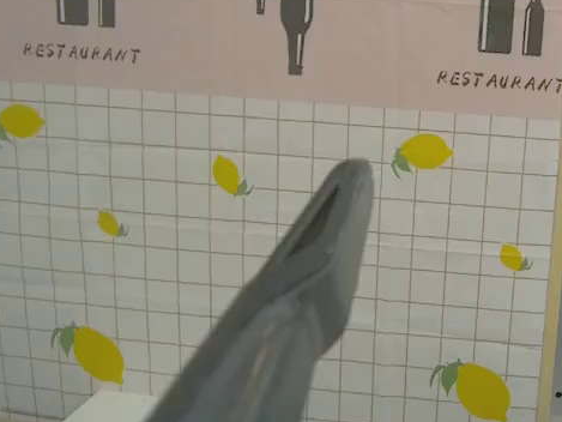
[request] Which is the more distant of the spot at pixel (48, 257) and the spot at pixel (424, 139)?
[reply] The spot at pixel (48, 257)
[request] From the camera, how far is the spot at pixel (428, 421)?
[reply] 901 mm
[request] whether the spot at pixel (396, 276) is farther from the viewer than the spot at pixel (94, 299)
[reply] No
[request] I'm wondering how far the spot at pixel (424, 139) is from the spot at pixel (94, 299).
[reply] 561 mm
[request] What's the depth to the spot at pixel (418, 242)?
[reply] 834 mm
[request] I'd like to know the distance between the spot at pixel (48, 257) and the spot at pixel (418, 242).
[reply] 562 mm
